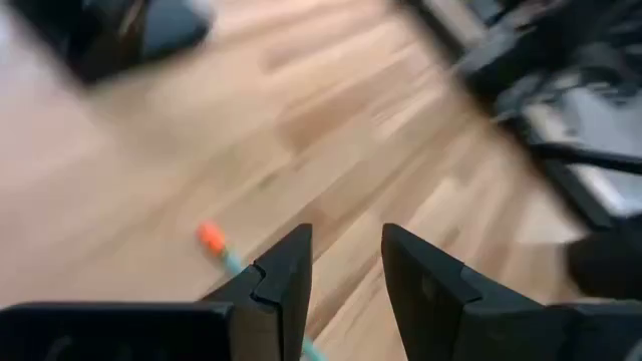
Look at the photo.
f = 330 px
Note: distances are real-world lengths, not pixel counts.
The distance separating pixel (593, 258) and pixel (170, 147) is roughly 556 mm.
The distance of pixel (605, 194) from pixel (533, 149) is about 180 mm.
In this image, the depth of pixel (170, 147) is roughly 275 mm.
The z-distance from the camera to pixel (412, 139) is 435 mm.
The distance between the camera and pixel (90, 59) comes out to 257 mm.
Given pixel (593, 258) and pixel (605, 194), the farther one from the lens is pixel (605, 194).
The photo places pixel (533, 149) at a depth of 560 mm.
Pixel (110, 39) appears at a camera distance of 255 mm.
